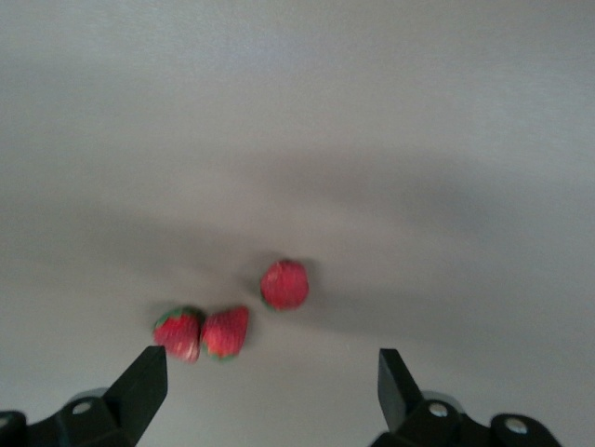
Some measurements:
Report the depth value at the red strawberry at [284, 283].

227 millimetres, roughly.

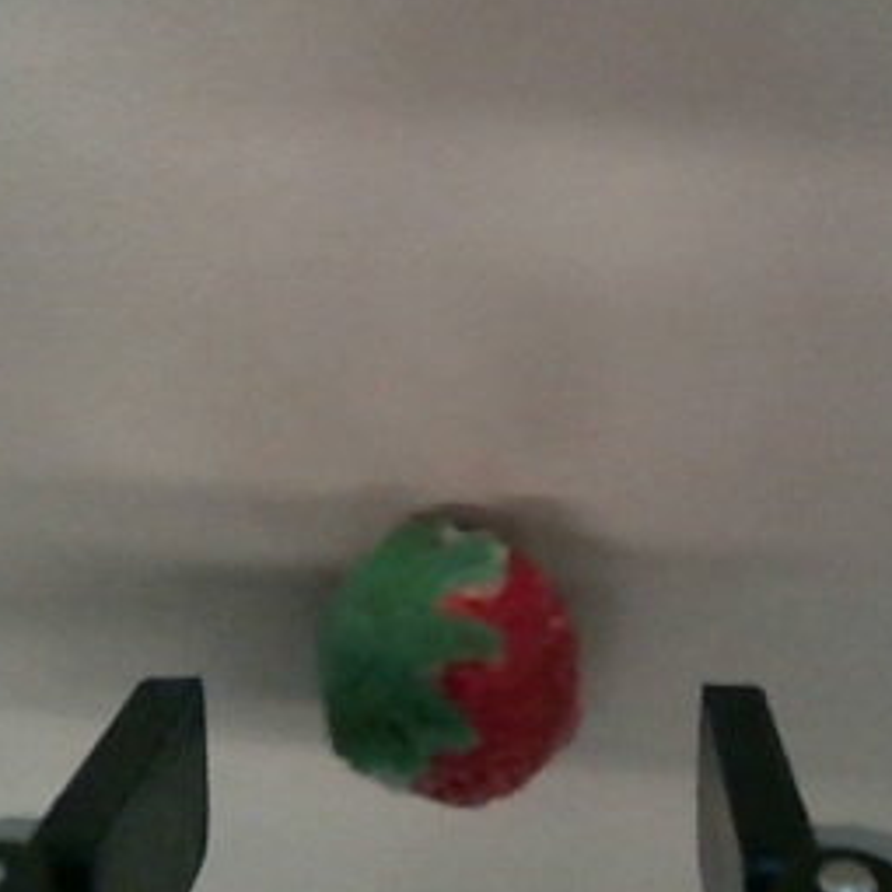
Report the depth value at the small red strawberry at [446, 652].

151 millimetres, roughly.

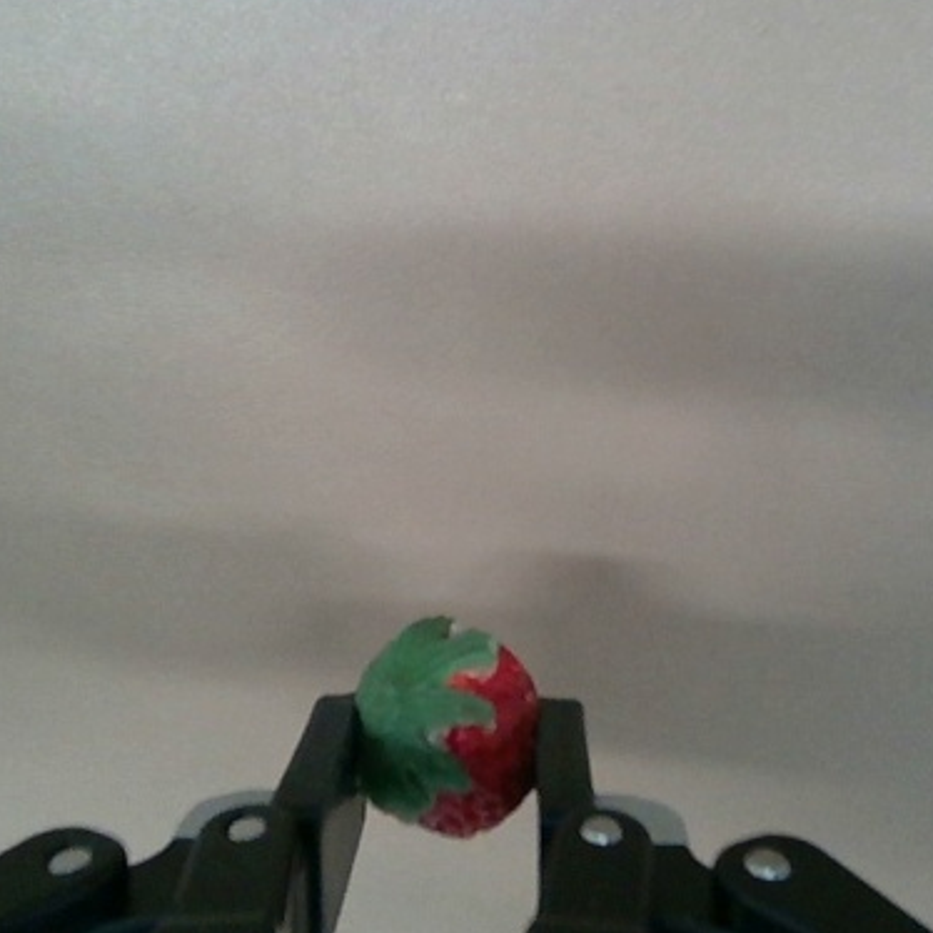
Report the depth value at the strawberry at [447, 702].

147 millimetres, roughly.

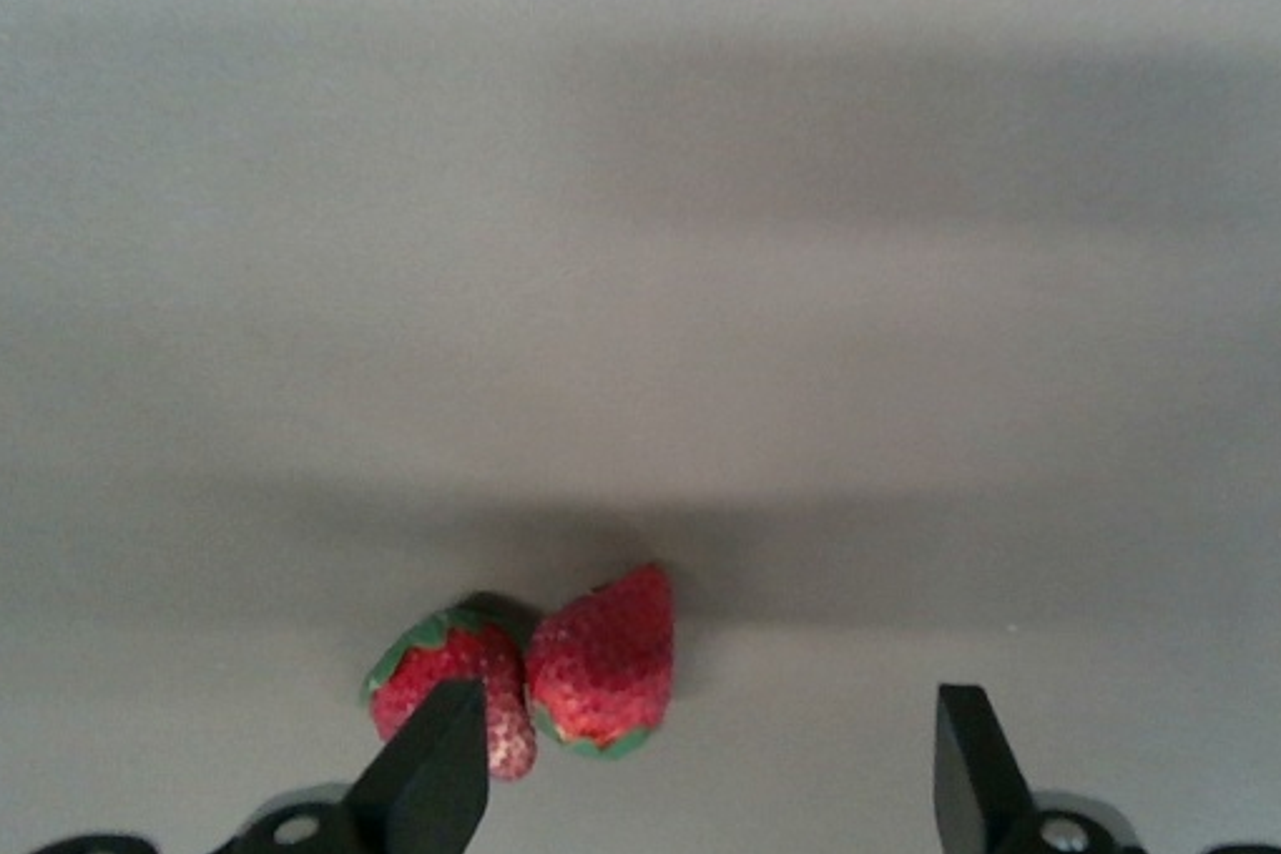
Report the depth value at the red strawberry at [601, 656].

192 millimetres, roughly.

